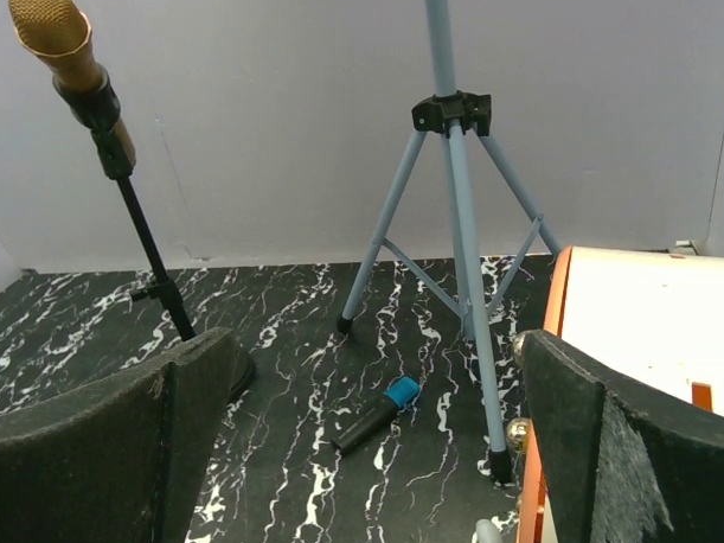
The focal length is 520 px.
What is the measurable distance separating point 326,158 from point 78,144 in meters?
0.406

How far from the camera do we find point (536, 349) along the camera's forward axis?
0.132 m

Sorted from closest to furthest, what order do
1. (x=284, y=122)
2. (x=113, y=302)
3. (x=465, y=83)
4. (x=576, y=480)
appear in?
1. (x=576, y=480)
2. (x=465, y=83)
3. (x=284, y=122)
4. (x=113, y=302)

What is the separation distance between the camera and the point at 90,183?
88.2 cm

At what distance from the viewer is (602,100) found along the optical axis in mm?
630

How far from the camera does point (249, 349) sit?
676 millimetres

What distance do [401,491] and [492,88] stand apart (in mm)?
498

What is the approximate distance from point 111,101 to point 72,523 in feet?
1.565

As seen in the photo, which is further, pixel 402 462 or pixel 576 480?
pixel 402 462

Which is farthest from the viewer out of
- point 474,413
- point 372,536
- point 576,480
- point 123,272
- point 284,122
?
point 123,272

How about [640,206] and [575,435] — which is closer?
[575,435]

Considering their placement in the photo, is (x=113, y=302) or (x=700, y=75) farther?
(x=113, y=302)

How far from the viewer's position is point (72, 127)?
0.835 metres

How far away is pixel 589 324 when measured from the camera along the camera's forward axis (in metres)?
0.223

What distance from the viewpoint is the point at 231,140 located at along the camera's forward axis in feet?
2.578

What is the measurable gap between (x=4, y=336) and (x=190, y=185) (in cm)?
36.1

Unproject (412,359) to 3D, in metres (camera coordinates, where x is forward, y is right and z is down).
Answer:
(0.598, 0.061, 0.103)

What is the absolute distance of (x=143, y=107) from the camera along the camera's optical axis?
2.594 feet

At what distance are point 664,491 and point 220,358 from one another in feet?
0.358

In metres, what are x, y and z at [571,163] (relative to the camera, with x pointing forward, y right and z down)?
(0.679, 0.286, -0.147)

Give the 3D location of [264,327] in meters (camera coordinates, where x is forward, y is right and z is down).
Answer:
(0.710, -0.130, 0.077)

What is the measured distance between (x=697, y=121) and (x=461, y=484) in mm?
532

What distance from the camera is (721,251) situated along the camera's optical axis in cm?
63.3
